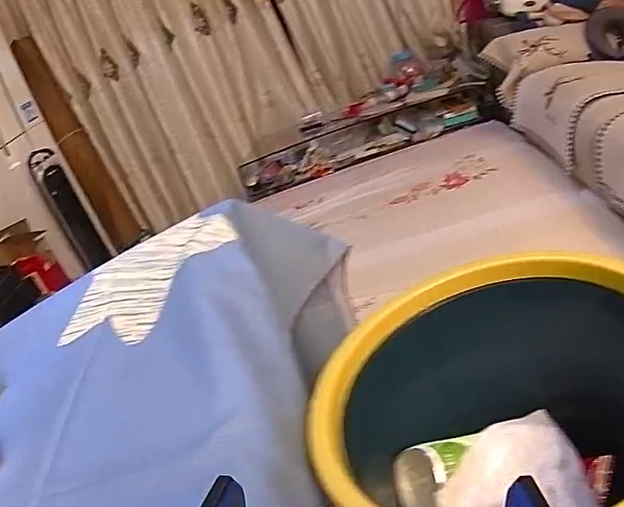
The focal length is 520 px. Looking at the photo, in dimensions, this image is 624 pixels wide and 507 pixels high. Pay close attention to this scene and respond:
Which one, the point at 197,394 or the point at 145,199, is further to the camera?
the point at 145,199

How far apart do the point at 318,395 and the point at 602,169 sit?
115.9cm

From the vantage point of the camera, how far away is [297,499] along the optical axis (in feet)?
0.713

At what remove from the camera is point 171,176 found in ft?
9.469

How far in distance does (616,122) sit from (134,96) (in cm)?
242.1

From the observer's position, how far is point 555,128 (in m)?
1.449

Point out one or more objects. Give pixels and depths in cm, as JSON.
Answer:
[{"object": "crumpled white tissue", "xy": [513, 463], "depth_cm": 30.5}, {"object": "green-and-white cup", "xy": [428, 467], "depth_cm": 30.5}]

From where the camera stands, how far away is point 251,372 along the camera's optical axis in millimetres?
288

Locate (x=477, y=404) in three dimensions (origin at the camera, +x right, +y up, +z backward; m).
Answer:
(0.128, -0.115, -0.373)

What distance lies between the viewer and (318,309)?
22.02 inches

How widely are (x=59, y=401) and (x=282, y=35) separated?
2.655m

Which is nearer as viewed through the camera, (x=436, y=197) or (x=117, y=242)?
(x=436, y=197)

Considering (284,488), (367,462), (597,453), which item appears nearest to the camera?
(284,488)

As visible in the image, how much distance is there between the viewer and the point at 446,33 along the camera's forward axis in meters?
2.529

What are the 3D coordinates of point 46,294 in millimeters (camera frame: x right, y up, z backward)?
(-1286, -141, -2269)

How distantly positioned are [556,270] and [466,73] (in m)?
2.341

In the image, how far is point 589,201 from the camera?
4.329 ft

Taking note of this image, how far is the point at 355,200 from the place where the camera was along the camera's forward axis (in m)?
2.008
